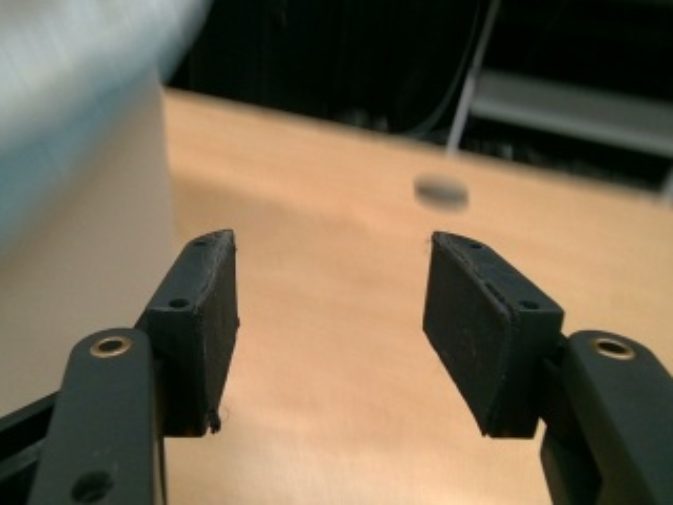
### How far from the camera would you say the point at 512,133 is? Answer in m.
1.96 m or so.

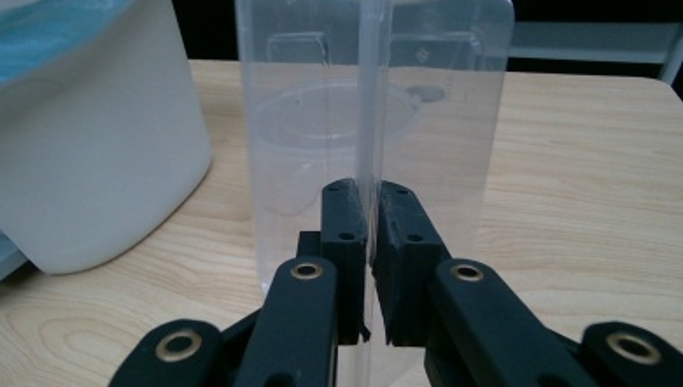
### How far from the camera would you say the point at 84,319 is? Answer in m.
0.22 m or so.

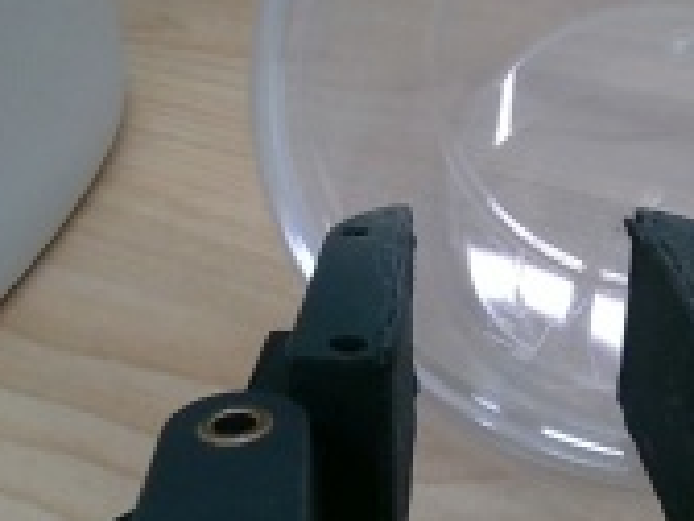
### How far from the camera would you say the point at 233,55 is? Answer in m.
0.26 m or so.

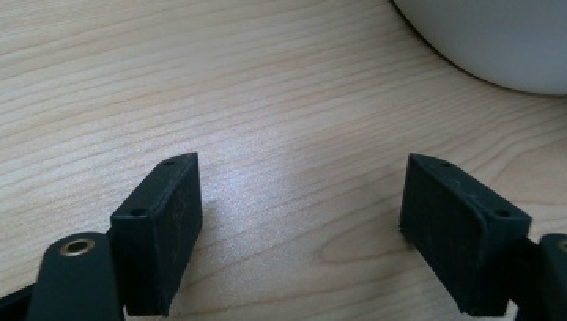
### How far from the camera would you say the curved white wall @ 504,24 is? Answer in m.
0.12 m or so.

